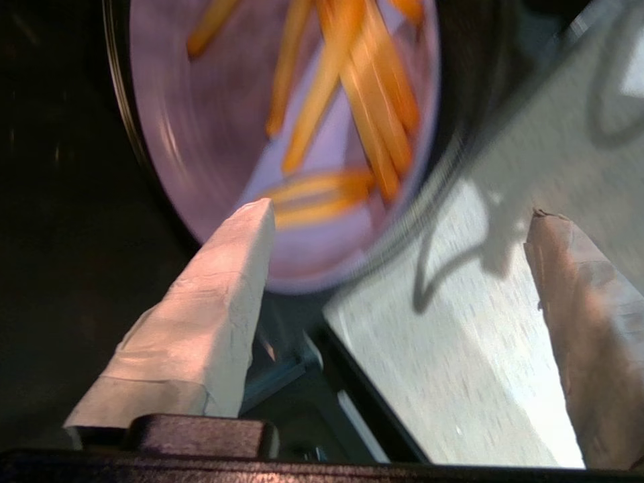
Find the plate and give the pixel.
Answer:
(231,121)

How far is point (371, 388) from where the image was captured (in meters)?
0.310

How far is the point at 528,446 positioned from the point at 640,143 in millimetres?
176

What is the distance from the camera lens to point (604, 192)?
183mm

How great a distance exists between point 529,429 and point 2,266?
342mm

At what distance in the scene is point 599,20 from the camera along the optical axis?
16.7 cm

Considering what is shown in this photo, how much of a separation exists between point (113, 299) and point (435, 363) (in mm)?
220

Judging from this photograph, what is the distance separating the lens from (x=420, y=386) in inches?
11.10

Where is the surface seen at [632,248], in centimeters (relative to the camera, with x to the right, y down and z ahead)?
(13.9, 0.3, 18.2)

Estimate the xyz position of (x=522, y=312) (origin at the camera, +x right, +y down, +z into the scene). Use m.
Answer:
(0.107, 0.038, 0.223)

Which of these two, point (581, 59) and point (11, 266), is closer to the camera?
point (581, 59)

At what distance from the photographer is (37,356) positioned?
291mm

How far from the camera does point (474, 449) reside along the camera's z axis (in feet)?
0.875

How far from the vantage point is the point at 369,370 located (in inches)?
12.03

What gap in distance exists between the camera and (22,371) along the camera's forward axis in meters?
0.286

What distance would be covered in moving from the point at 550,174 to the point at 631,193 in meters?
0.035
